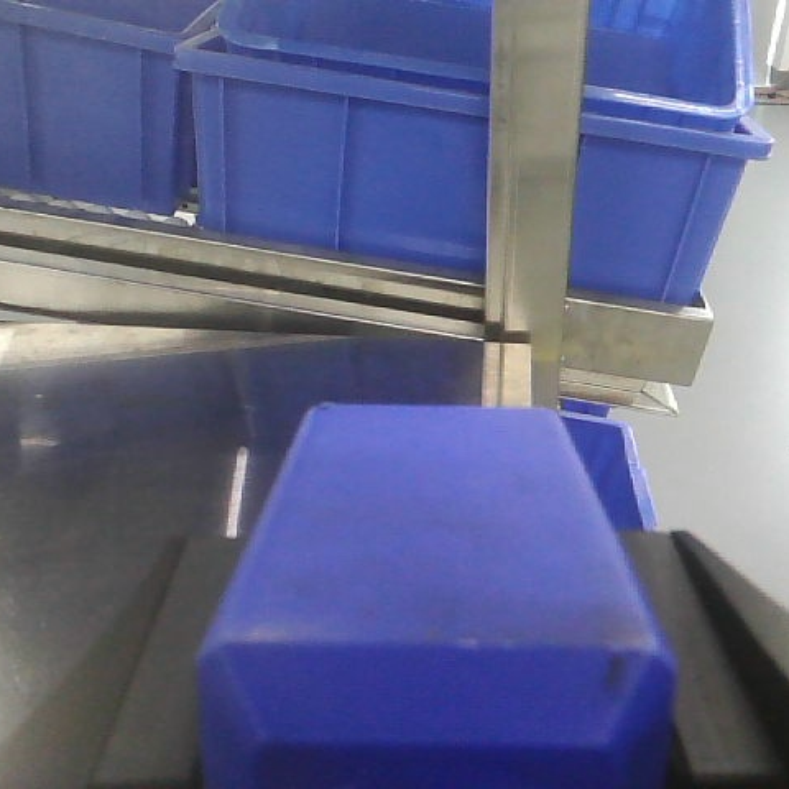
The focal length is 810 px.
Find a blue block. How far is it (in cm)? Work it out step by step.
Location: (434, 623)
Opposite edges: (226, 597), (643, 597)
Span in pixels = 643 - 226 = 417 px
Actual span: about 3.9 cm
Distance = focal length * actual span / span in pixels = 810 * 3.9 / 417 = 7.6 cm
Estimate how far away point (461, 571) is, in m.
0.080
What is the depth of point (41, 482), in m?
0.499
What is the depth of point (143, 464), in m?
0.519
